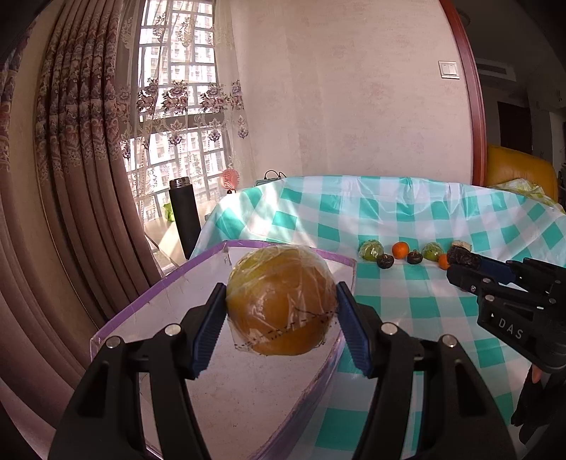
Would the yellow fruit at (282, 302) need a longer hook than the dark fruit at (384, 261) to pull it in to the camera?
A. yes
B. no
B
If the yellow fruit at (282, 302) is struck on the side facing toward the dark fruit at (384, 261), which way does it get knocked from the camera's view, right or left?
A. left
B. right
A
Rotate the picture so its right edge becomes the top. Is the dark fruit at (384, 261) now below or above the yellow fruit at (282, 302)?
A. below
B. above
B
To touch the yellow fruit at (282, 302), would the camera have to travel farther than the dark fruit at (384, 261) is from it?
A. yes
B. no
B
